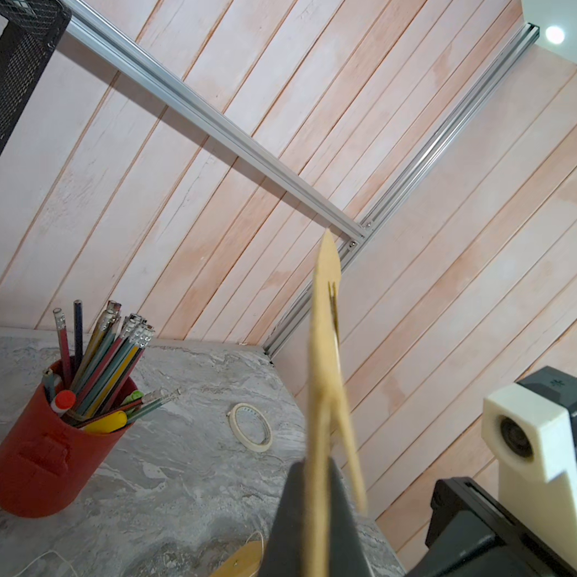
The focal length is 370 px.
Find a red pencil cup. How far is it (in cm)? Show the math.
Pixel: (47, 457)
Opposite edges: (8, 432), (86, 482)
Size in the image = sqrt((86 - 8)^2 + (482 - 432)^2) = 93 px
Real size ≈ 8.4 cm
Depth = focal length * real size / size in the image = 370 * 8.4 / 93 = 33.4 cm
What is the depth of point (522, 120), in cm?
80.3
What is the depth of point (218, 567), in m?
0.434
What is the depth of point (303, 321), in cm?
96.0
